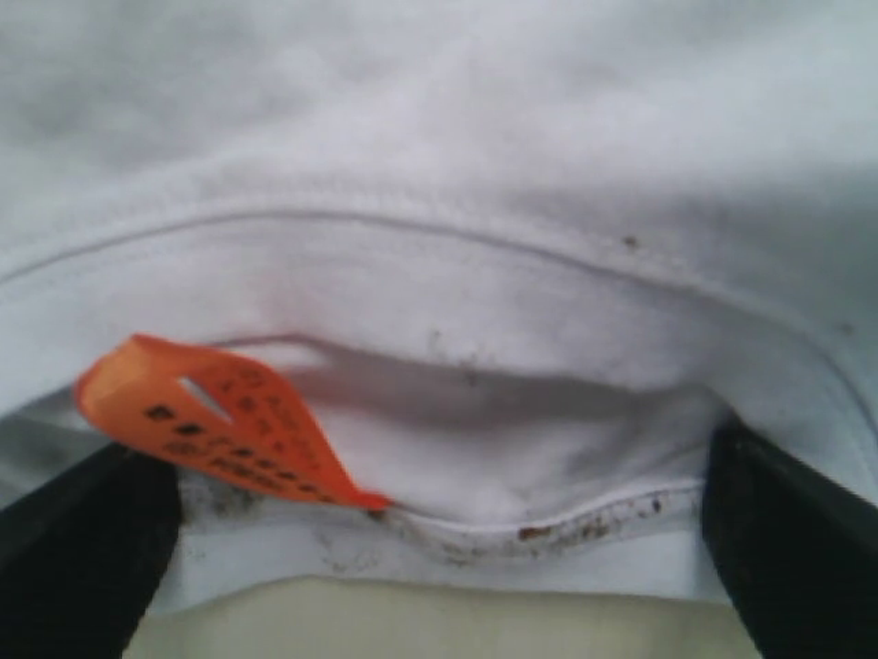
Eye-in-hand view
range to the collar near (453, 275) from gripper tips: 4.2 cm
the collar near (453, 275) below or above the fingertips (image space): above
